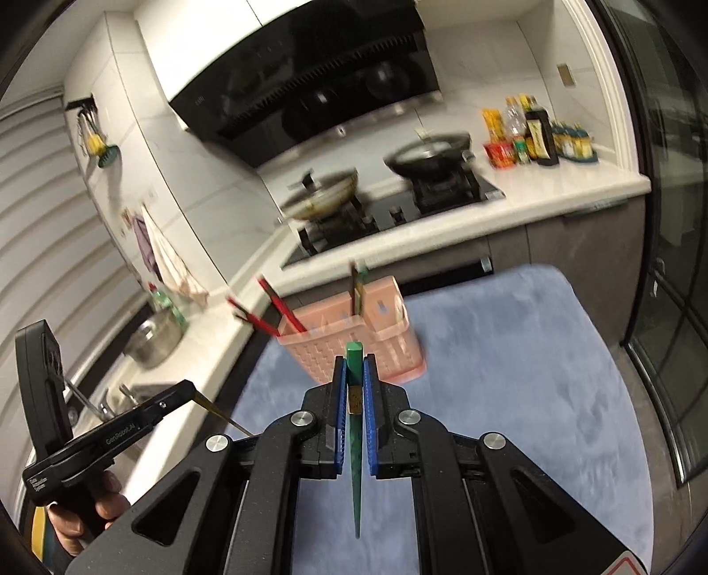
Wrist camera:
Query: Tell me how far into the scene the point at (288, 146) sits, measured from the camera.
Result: Close to 102.6 centimetres.
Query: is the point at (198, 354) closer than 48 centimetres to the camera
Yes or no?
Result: No
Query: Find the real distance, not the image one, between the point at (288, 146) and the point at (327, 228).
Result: Around 43.3 centimetres, point to point.
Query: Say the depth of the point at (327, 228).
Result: About 100.0 centimetres.
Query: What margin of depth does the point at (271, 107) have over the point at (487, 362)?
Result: Roughly 46.0 centimetres.
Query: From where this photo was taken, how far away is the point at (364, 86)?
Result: The point at (364, 86) sits about 80.0 centimetres away.
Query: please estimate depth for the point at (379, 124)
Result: Approximately 100.1 centimetres.
